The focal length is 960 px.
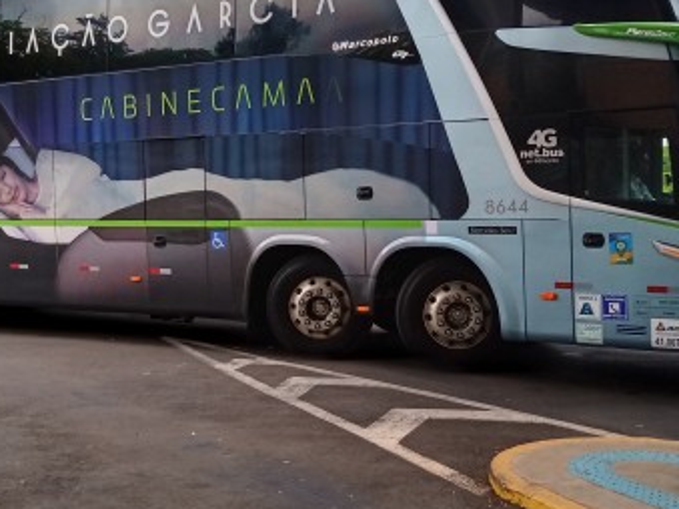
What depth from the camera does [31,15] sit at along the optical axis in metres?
11.9

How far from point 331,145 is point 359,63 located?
87 cm

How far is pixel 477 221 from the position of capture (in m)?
8.95

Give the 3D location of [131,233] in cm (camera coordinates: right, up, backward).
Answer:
(-246, 25, -1123)

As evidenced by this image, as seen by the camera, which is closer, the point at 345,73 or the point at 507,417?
the point at 507,417

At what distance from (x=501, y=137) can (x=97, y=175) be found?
16.9 ft

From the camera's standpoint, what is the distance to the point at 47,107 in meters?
11.8

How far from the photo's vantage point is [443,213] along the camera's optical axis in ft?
29.9

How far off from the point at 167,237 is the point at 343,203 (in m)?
2.37

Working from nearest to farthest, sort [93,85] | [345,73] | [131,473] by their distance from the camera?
1. [131,473]
2. [345,73]
3. [93,85]

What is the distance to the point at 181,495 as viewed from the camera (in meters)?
5.50

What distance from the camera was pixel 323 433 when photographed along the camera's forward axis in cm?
698

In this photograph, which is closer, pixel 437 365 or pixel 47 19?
pixel 437 365

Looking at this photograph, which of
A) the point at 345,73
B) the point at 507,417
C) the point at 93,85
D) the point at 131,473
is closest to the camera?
the point at 131,473

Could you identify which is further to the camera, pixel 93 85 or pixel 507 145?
pixel 93 85

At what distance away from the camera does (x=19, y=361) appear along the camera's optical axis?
10.2m

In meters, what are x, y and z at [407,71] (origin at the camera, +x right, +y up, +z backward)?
(0.65, 1.76, -9.23)

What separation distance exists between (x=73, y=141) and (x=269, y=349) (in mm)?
3554

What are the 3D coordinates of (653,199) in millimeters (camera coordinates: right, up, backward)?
(2637, 465, -8204)

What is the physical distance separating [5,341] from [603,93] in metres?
7.80

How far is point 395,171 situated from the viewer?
937 centimetres

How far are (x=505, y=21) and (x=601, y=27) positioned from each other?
2.91 ft

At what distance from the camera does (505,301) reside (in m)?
8.85
